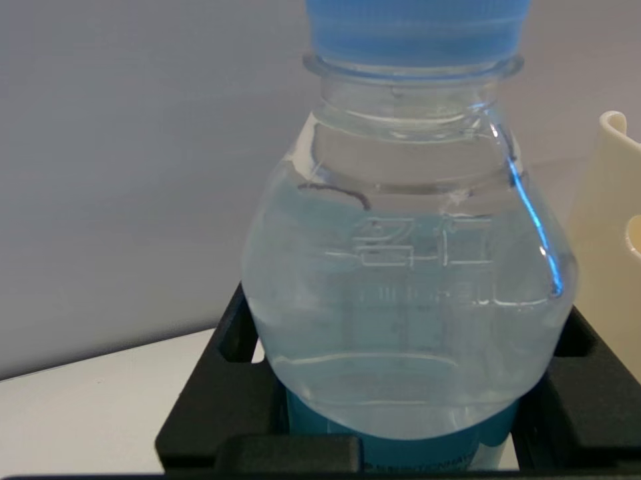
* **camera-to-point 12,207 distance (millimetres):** 172
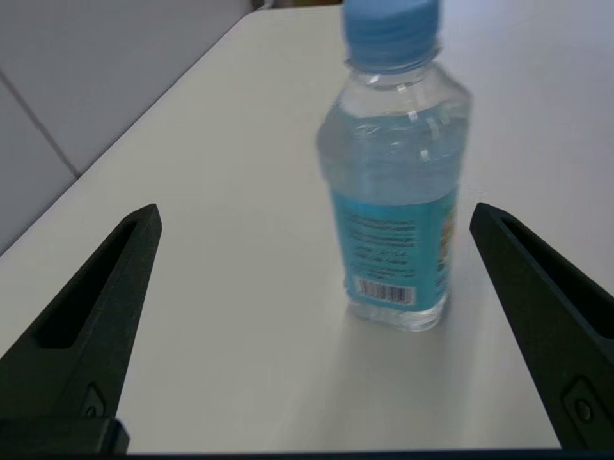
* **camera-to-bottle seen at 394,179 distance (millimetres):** 155
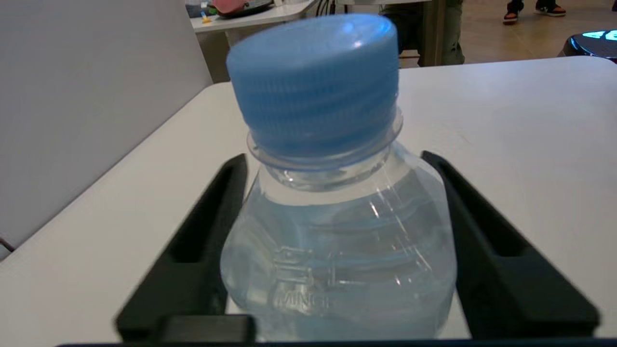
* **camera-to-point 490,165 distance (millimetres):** 284
